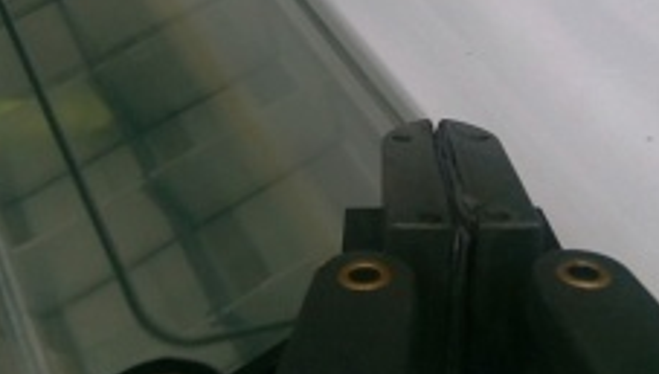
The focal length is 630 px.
Q1. is pixel <164, 273> behind pixel <468, 329> depth-wise
A1. Yes.

Q2. Quick one: pixel <561, 291> or pixel <285, 88>, which is farther out from the camera?
A2. pixel <285, 88>

Q3. What is the distance between the camera and pixel <608, 13> in centimeters? Digits only.
A3. 24.8

